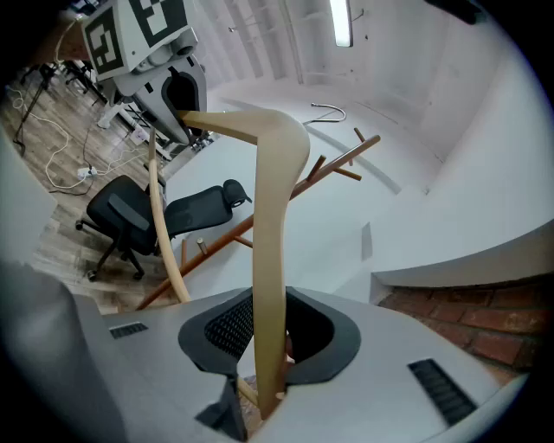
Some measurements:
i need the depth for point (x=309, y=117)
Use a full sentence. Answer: The distance from the camera to point (x=309, y=117) is 1.289m.
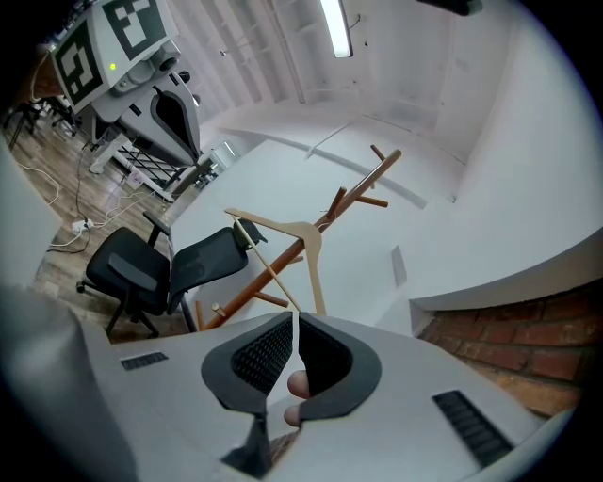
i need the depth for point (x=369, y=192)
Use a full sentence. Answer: The distance from the camera to point (x=369, y=192) is 1.005m.
